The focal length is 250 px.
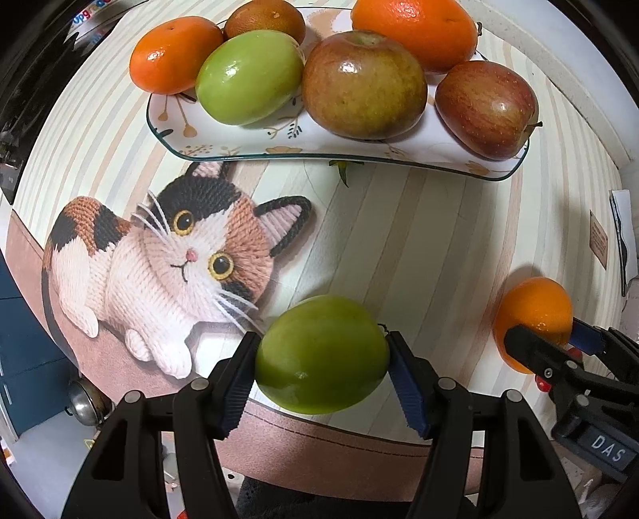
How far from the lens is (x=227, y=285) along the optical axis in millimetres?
136

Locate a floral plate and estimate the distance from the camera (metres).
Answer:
[359, 150], 0.120 metres

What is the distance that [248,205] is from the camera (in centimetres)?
13.6

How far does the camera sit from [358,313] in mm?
105

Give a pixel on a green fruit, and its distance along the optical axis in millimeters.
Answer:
(249, 87), 88 millimeters

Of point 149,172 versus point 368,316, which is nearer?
point 368,316

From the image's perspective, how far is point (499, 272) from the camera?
14.1 centimetres

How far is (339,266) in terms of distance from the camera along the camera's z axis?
0.138 m

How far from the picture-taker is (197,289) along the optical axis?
135mm

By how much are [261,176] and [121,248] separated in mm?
116

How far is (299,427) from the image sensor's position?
0.447 feet

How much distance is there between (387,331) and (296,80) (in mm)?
147

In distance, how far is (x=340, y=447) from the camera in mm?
137

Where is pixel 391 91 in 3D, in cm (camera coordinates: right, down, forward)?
(3.0, -7.8, 8.3)

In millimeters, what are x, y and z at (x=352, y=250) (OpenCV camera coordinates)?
(18, -12, 138)

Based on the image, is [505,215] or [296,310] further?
[505,215]

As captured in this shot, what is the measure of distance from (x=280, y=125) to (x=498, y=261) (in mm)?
172
